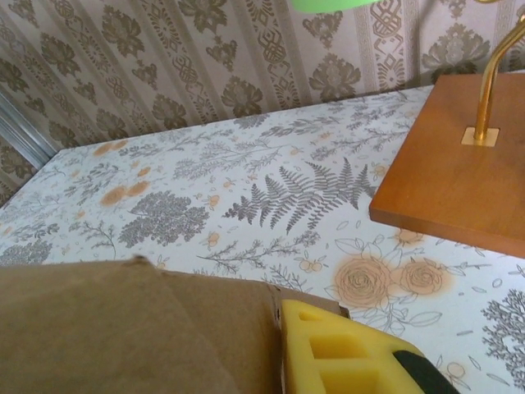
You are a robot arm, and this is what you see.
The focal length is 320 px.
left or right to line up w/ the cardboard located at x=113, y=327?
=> Left.
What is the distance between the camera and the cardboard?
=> 4.1 centimetres.
